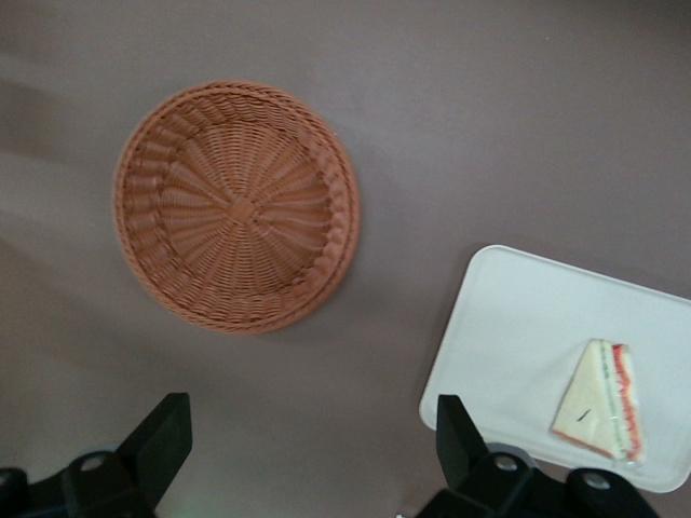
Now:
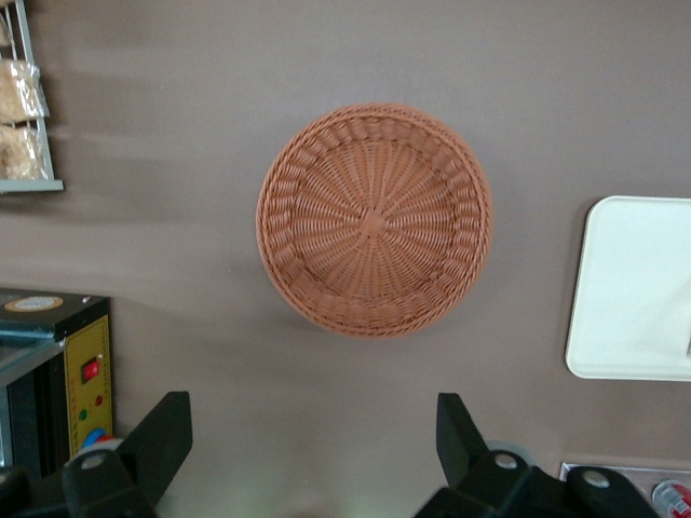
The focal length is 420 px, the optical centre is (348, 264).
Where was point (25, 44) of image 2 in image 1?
out of view
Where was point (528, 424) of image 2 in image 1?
[370, 464]
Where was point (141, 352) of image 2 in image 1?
out of view
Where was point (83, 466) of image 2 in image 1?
on the gripper
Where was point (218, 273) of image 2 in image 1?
[80, 224]
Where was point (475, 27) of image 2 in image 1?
[392, 35]
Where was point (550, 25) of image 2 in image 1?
[469, 52]
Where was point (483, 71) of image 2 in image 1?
[391, 82]
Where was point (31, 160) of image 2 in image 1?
out of view
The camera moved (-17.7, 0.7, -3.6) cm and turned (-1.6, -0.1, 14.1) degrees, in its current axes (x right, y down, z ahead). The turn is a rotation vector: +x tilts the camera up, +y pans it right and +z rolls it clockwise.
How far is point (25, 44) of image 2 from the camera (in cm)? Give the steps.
In image 1: out of view, so can't triangulate
Depth ≈ 51.9 cm
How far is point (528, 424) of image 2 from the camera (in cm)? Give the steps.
In image 1: (370, 464)
Lens distortion: small
With the camera's turn undone = (370, 464) rotated by (1.6, 0.1, -14.1) degrees = (416, 439)
Disparity in x = 416 − 528 = -112 px
Pixels from centre = 416 − 348 = 68 px
Depth = (focal length × move right − pixels from centre × move ahead) / disparity = (420 × (-17.7) − 68 × (-3.6)) / (-112) = (-7434 − (-244.8)) / (-112) = -7189.2 / (-112) = 64.2 cm
